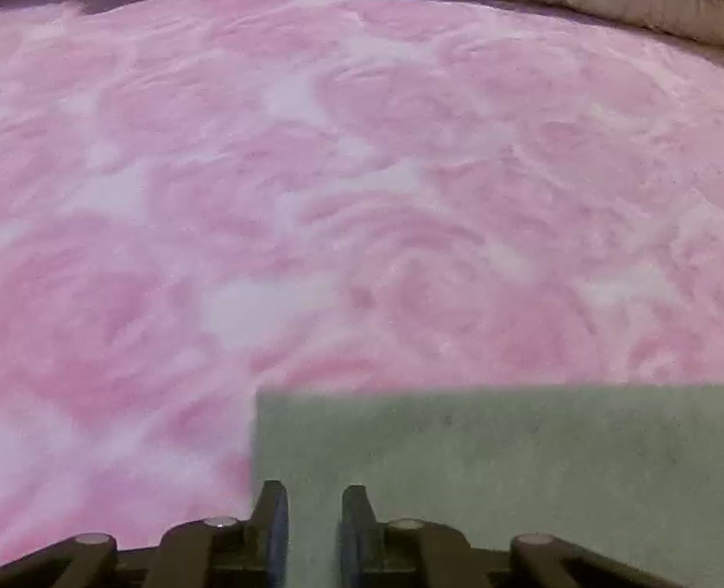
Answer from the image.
I need to know if pixel <709, 131> is closer than 70 centimetres to the camera. yep
I need to know if pixel <118, 458> is closer than 40 centimetres to the camera. yep
I need to know if pixel <720, 121> is closer than 100 centimetres to the camera. yep
I need to know if pixel <200, 245> is closer than 10 centimetres to the camera. nope
I need to know if pixel <223, 363> is closer than 53 centimetres to the camera. yep
